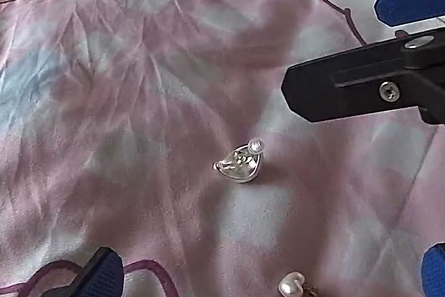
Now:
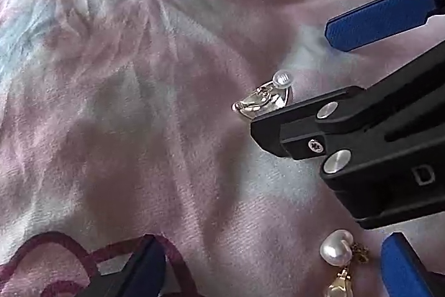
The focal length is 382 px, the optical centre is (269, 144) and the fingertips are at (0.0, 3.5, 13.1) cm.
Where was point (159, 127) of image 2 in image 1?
[153, 178]
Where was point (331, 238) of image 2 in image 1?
[287, 278]
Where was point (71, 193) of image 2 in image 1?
[81, 231]
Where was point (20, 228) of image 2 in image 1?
[38, 257]
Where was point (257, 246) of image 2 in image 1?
[230, 279]
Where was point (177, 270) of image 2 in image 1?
[167, 290]
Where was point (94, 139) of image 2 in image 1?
[100, 187]
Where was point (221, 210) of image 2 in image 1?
[202, 249]
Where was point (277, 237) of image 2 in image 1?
[246, 274]
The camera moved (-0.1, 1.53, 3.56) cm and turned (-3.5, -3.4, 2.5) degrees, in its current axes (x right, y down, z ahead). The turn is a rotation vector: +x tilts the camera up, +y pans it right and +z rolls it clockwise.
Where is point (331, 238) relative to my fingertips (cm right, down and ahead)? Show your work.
Match in image 1: (287, 278)
Lens distortion: small
Without the rotation = (287, 278) rotated by (3.5, 3.4, -2.5) degrees = (314, 252)
Parallax in x = 314 - 331 = -17 px
Pixels from centre = 314 - 269 = 45 px
Depth = (focal length * move right - pixels from centre * move ahead) / parallax = (382 * (-0.1) - 45 * 3.56) / (-17) = (-38.2 - 160.2) / (-17) = -198.4 / (-17) = 11.7 cm
Right of the camera ~ 2.0 cm
Down from the camera ~ 3.0 cm
From the fingertips = (right, down, depth) - fingertips = (2.0, 3.0, 11.7) - (0.0, 3.5, 13.1) = (2.0, -0.5, -1.4) cm
If I closed now, would that point be between the fingertips? yes
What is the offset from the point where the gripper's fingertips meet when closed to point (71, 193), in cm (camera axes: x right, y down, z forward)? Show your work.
Match in image 1: (81, 231)
Lens distortion: noticeable, but triangulation still works here
Without the rotation = (81, 231) rotated by (3.5, 3.4, -2.5) degrees = (114, 212)
Parallax in x = 114 - 71 = 43 px
Pixels from centre = 114 - 269 = -155 px
Depth = (focal length * move right - pixels from centre * move ahead) / parallax = (382 * (-0.1) - (-155) * 3.56) / 43 = (-38.2 - (-551.8)) / 43 = 513.6 / 43 = 11.9 cm
Right of the camera ~ -6.8 cm
Down from the camera ~ 1.7 cm
From the fingertips = (right, down, depth) - fingertips = (-6.8, 1.7, 11.9) - (0.0, 3.5, 13.1) = (-6.8, -1.8, -1.2) cm
If I closed now, would that point be between the fingertips? no
